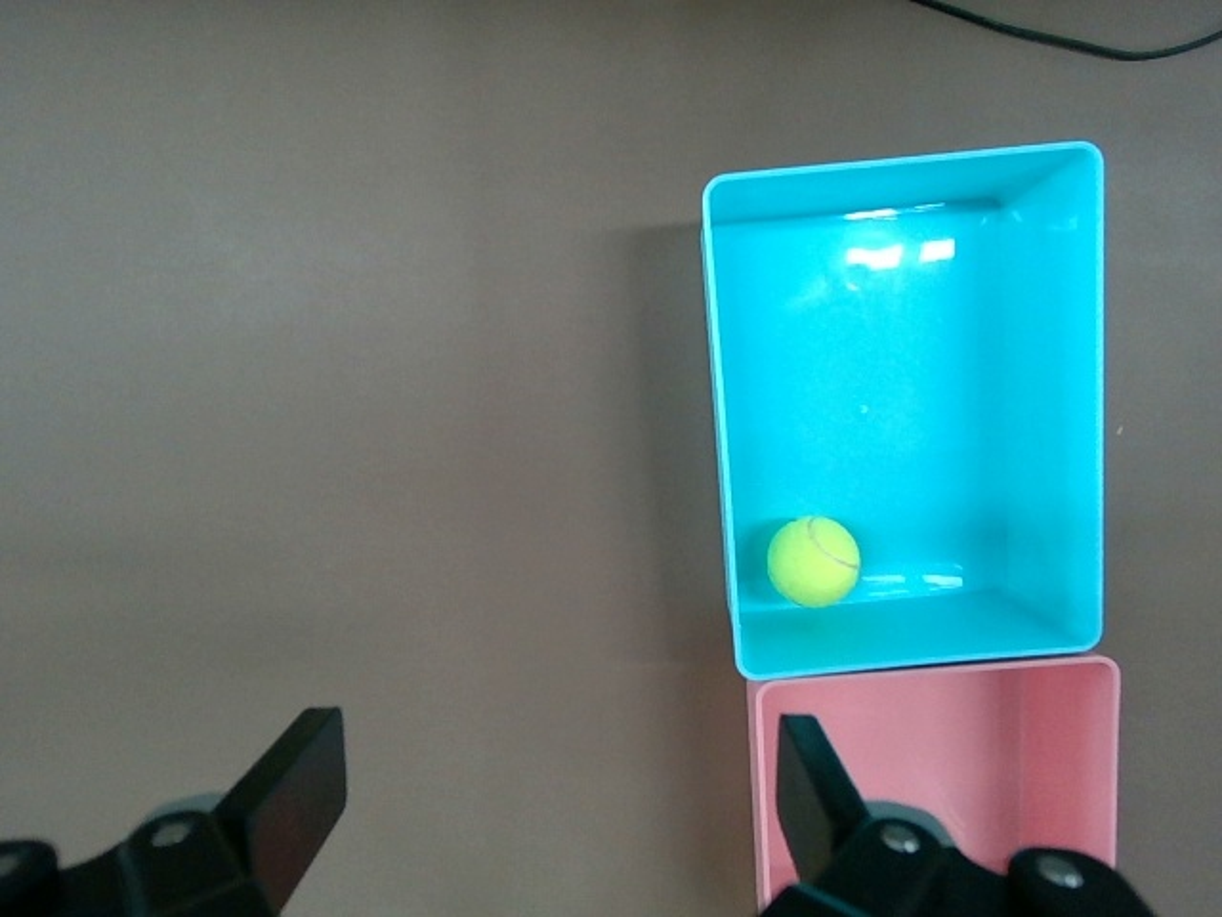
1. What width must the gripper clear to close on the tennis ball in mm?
~64 millimeters.
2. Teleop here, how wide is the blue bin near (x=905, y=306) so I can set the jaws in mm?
~249 millimeters.
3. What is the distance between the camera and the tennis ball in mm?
~520 millimeters.
